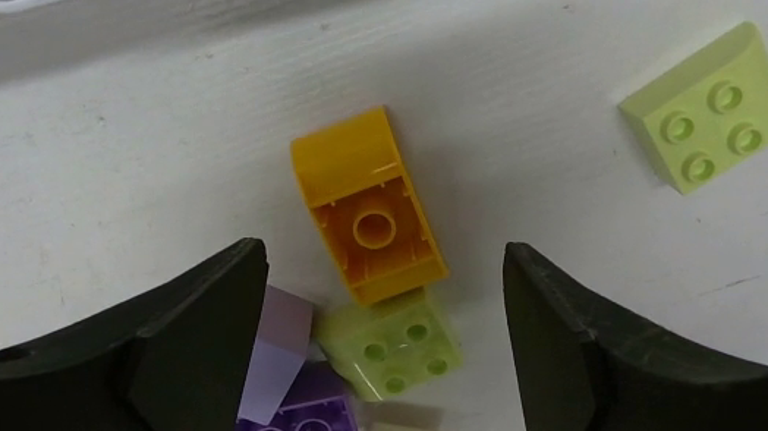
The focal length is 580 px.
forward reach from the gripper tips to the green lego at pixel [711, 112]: 4.8 centimetres
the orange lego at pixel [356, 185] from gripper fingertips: 3.0 centimetres
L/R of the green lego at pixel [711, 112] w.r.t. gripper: right
